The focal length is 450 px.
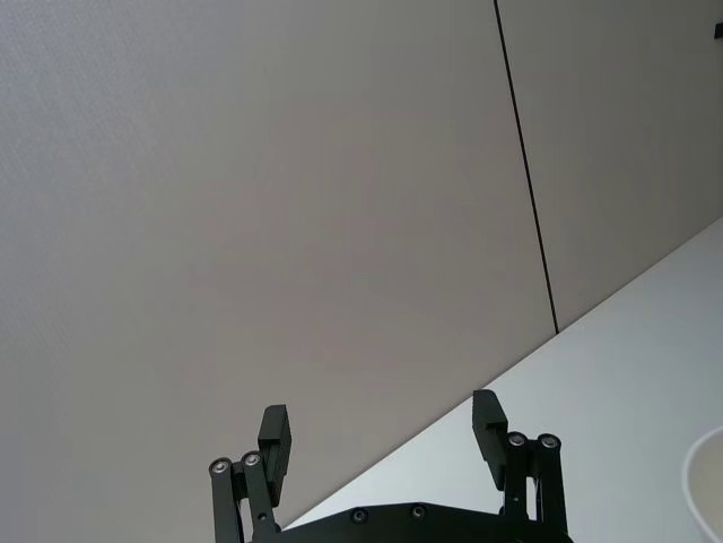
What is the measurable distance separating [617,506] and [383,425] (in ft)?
0.62

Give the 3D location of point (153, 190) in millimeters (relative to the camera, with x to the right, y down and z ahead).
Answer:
(-138, -49, 291)

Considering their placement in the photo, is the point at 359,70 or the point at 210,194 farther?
the point at 359,70

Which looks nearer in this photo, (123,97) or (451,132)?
(123,97)

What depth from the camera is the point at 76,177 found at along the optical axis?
0.27 m

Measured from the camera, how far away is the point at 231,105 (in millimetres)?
306

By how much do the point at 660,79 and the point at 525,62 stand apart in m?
0.24

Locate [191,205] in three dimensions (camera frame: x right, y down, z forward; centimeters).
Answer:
(-11.7, -4.1, 30.3)

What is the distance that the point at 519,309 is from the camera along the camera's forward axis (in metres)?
0.48

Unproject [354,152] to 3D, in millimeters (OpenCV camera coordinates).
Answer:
(-7, -90, 356)

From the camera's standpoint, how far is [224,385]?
33.2 centimetres

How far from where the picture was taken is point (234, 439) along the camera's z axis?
34.2cm

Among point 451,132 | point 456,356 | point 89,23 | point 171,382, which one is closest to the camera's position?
point 89,23

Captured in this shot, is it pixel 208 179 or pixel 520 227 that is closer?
pixel 208 179

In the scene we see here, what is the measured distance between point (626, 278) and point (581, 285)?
3.67 inches

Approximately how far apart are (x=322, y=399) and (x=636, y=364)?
0.31m

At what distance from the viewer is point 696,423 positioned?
0.37m

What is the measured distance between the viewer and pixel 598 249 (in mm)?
532

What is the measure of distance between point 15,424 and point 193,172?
19.1 cm

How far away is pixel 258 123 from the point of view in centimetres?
31.7

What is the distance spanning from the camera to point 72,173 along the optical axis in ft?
0.88

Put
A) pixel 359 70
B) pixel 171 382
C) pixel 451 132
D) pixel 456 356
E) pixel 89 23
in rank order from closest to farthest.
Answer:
pixel 89 23
pixel 171 382
pixel 359 70
pixel 451 132
pixel 456 356

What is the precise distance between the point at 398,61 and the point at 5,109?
0.882 ft
